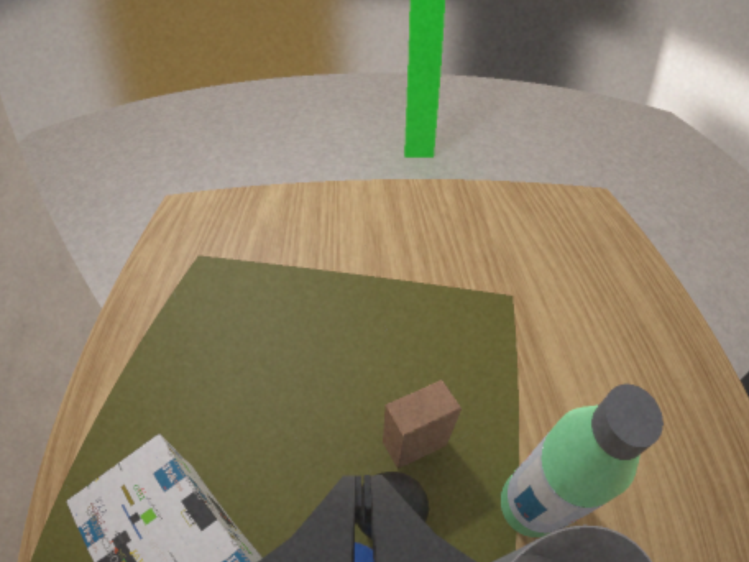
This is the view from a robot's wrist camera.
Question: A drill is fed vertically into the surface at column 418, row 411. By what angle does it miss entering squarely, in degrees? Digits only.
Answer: 0

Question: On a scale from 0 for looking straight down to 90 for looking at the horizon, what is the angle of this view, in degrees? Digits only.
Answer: 47

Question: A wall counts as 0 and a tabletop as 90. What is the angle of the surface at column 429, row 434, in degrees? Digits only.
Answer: 0

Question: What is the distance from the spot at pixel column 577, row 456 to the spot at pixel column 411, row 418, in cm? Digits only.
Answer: 9.1

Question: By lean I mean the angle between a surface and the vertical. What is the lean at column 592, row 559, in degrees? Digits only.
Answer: 1

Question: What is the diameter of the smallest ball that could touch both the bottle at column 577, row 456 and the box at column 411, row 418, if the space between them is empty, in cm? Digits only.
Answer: 4.7

